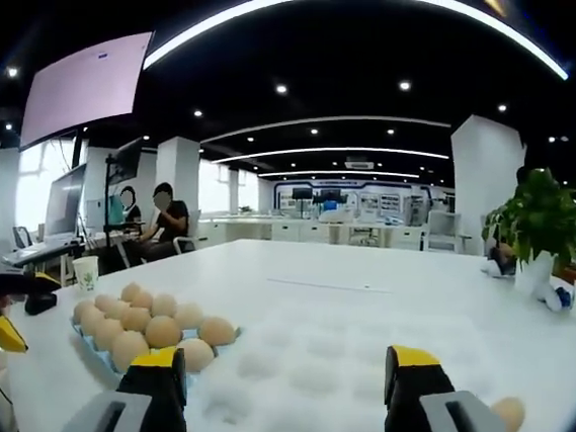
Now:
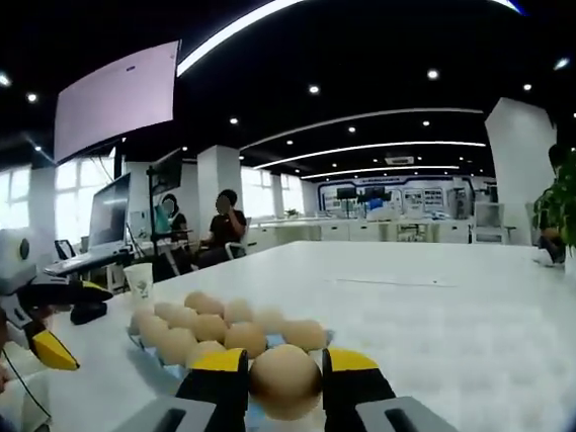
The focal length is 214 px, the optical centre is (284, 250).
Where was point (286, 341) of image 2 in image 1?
[199, 336]
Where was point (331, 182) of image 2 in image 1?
[288, 181]
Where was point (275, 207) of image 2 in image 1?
[230, 203]
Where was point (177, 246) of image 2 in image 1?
[128, 238]
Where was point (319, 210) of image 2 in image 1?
[273, 209]
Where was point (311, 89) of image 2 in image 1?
[278, 89]
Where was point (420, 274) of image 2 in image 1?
[356, 278]
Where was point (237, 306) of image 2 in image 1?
[165, 301]
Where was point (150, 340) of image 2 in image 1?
[88, 329]
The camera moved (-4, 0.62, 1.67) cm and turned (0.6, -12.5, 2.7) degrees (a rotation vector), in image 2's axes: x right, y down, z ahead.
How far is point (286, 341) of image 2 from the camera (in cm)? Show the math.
Same point in image 1: (199, 336)
Lens distortion: too large to triangulate
Depth ~ 19.4 cm
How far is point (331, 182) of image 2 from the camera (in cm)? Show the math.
Same point in image 1: (288, 181)
Lens distortion: small
With the camera's turn undone = (288, 181) rotated by (-0.6, 12.5, -2.7) degrees = (332, 180)
Parallax in y = 180 - 182 = -2 px, too small to triangulate
Depth ~ 572.7 cm
